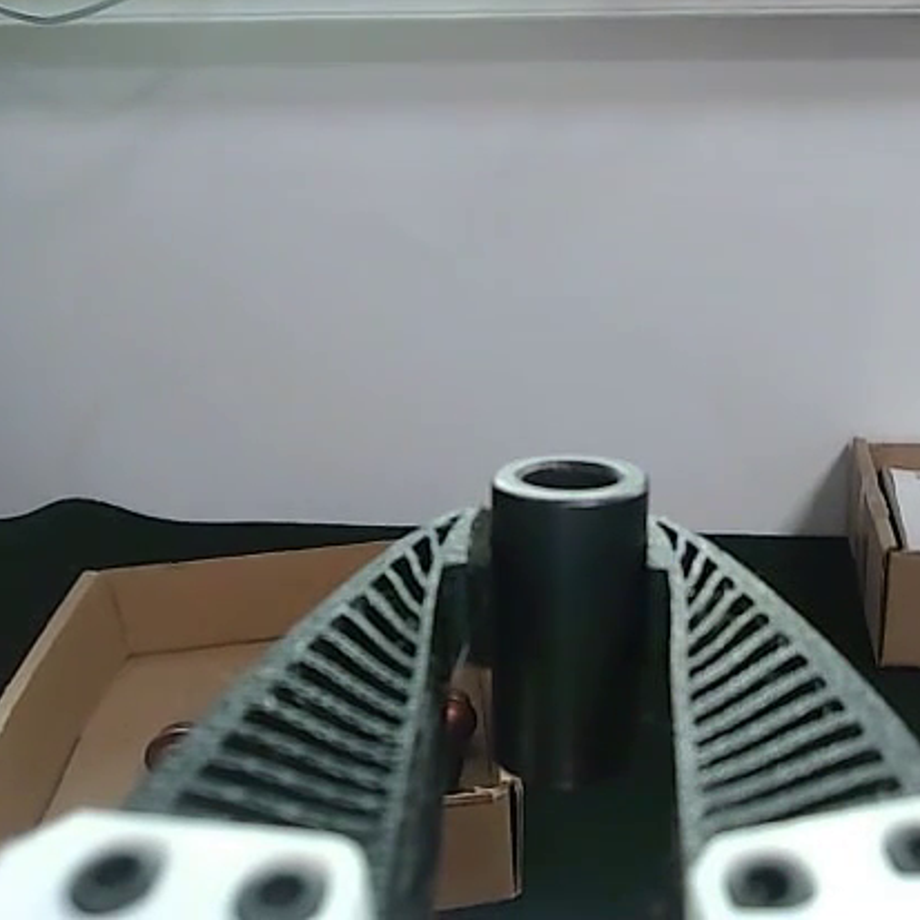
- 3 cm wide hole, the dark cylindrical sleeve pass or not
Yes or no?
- yes
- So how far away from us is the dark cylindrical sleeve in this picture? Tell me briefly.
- The distance from the camera to the dark cylindrical sleeve is 12.0 cm.
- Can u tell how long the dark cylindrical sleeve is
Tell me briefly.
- The span of the dark cylindrical sleeve along its longest direction is 4.1 cm.
